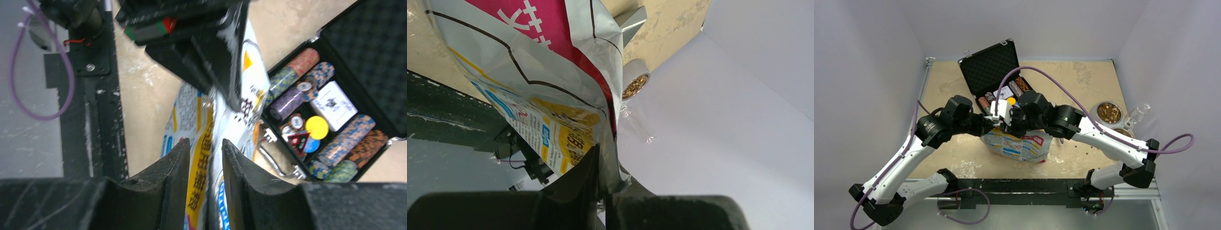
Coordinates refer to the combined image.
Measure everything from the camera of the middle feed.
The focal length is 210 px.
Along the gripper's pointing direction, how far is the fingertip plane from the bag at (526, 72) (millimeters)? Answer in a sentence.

Along the gripper's pointing direction, the bag at (526, 72) lies ahead of the fingertips by 28 millimeters.

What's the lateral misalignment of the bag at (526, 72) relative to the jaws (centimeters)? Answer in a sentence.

Compared with the fingertips, the bag at (526, 72) sits off to the side by 5 centimeters left.

